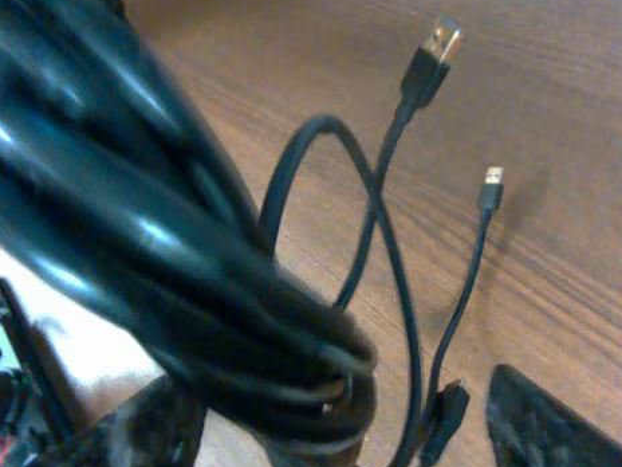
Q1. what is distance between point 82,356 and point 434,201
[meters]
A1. The distance is about 0.376 meters.

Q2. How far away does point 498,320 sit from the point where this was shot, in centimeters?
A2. 28.4 centimeters.

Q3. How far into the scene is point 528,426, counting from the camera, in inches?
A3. It's 2.8 inches away.

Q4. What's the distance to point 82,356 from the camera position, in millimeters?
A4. I'd estimate 455 millimeters.

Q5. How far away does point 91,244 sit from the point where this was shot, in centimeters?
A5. 7.2 centimeters or so.

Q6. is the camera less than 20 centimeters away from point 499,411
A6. Yes

